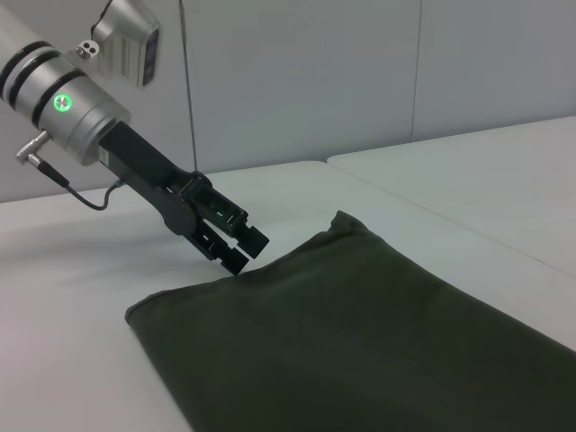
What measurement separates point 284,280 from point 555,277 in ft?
0.744

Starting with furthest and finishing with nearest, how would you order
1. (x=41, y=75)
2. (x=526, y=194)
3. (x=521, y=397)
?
(x=526, y=194), (x=41, y=75), (x=521, y=397)

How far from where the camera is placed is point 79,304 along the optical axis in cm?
44.6

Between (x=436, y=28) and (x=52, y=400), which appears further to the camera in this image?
(x=436, y=28)

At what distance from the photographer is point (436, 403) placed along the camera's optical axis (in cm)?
31.4

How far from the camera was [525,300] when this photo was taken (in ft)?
1.409

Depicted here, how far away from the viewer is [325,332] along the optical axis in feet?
1.248

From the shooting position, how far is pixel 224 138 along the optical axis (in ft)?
2.585

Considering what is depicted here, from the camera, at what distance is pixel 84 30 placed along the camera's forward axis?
67.0cm

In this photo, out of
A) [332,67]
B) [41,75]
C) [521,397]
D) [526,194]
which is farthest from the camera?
[332,67]

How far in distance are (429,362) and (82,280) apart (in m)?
0.307

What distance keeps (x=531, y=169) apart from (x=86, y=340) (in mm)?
613

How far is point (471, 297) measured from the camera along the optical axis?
0.427m

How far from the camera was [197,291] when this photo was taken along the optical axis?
442 mm

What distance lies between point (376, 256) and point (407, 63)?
1.631 feet

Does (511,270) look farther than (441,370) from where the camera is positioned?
Yes

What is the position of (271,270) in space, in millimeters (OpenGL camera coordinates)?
(-19, -46, -474)

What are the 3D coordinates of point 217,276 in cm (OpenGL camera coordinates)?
(-6.8, -5.3, -48.7)

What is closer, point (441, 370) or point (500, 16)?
point (441, 370)

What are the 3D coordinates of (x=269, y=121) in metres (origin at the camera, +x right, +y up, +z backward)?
(-0.036, 0.142, -0.811)

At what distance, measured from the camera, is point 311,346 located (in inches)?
14.37

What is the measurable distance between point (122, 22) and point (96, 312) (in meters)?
0.252

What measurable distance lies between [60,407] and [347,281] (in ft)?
0.744
